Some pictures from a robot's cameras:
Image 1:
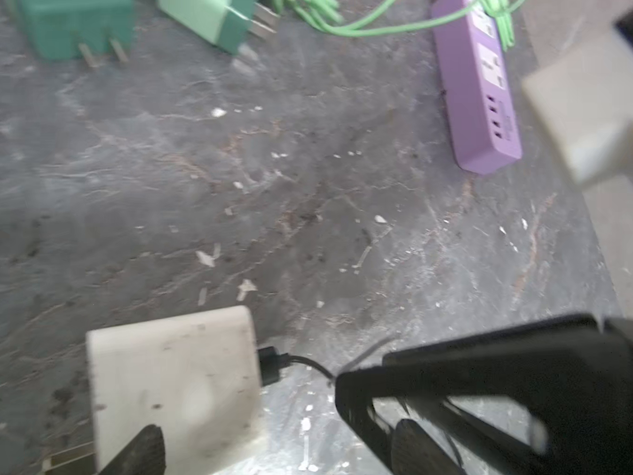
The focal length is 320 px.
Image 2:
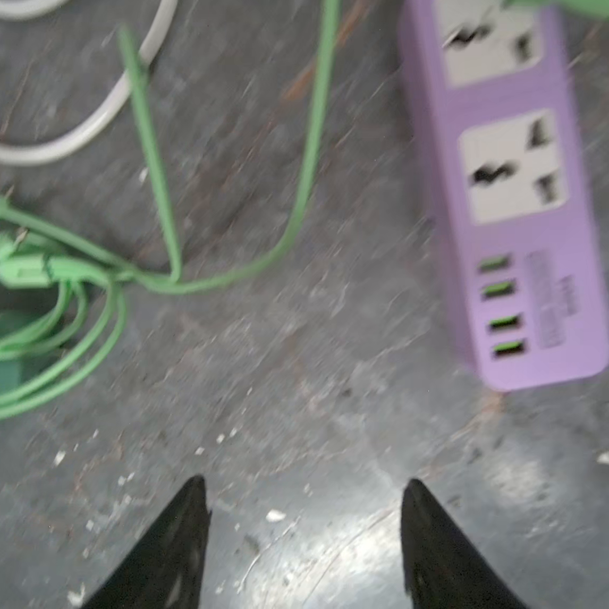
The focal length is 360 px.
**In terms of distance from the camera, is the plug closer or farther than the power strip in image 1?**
closer

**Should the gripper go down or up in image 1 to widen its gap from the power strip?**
down

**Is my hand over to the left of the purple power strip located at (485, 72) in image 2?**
yes

